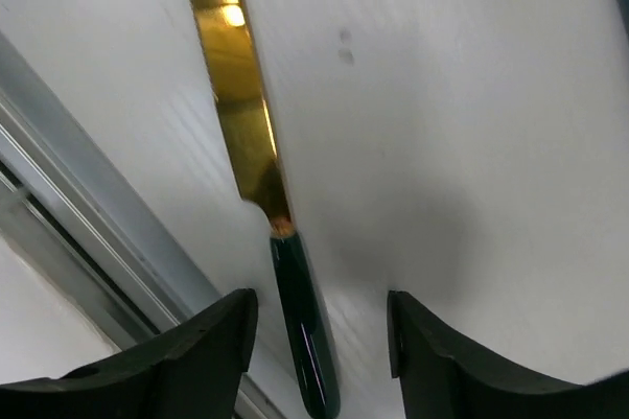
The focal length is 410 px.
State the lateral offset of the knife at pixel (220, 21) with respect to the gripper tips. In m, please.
0.027 m left
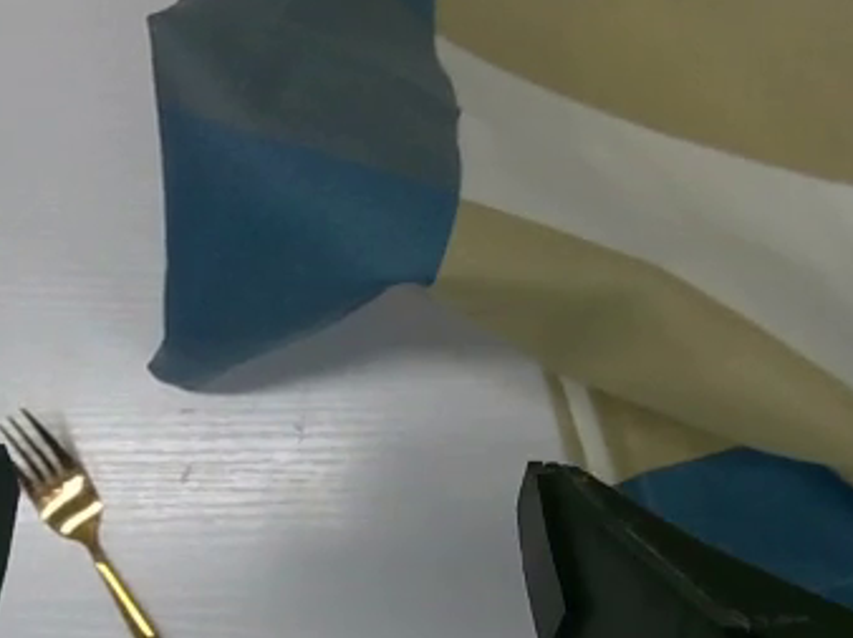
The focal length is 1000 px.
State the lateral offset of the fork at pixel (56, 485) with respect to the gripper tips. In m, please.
0.094 m left
